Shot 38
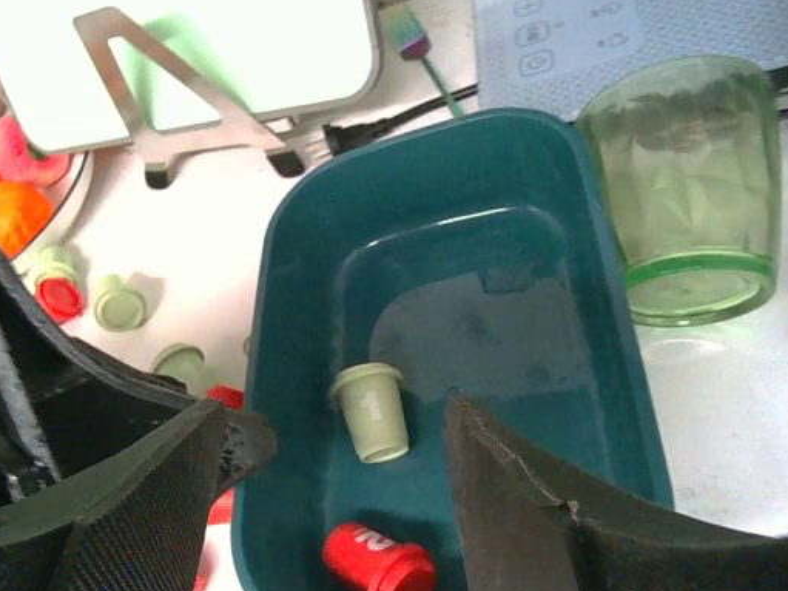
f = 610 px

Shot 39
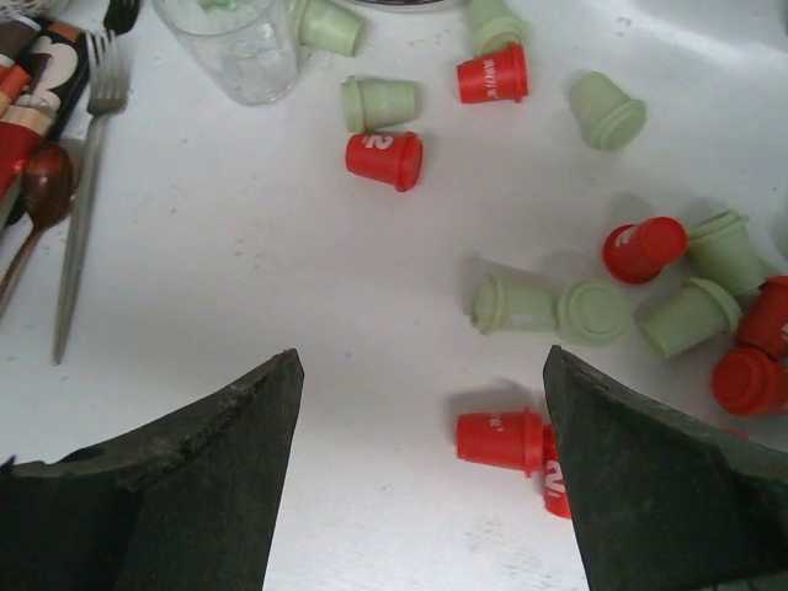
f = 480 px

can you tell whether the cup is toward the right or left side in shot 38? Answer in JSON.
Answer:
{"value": "right"}
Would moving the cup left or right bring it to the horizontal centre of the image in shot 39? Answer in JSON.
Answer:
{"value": "left"}
